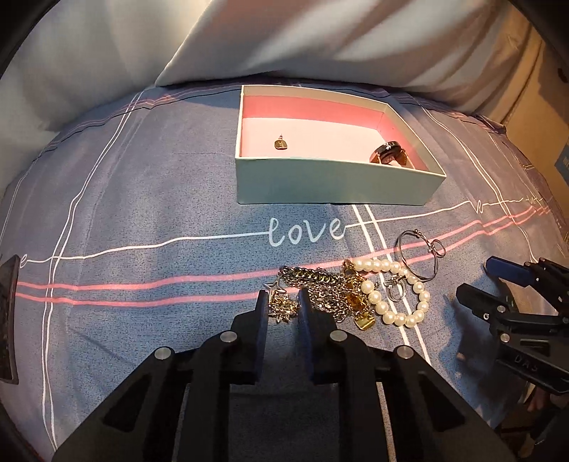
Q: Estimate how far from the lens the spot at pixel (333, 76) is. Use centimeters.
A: 31.0 centimeters.
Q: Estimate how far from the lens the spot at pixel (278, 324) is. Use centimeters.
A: 12.5 centimeters.
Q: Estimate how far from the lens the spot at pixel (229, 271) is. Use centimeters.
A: 14.1 centimeters.
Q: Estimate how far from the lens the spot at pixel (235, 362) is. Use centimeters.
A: 6.6 centimeters.
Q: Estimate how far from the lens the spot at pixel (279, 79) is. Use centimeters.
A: 32.3 centimeters.
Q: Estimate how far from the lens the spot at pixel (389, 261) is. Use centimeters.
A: 15.7 centimeters.
